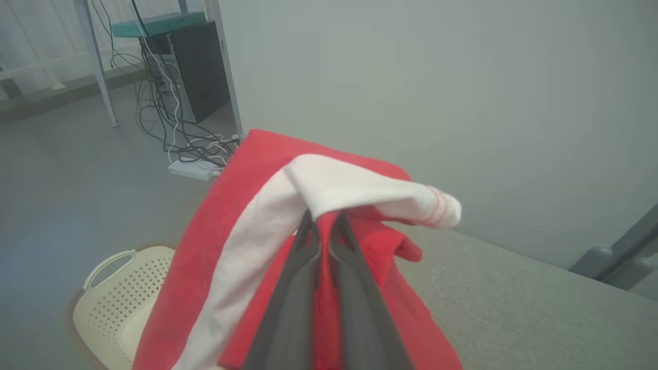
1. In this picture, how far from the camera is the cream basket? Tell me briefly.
In this image, the depth of the cream basket is roughly 52.5 cm.
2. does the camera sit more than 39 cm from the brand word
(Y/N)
I don't see the brand word anywhere in the frame.
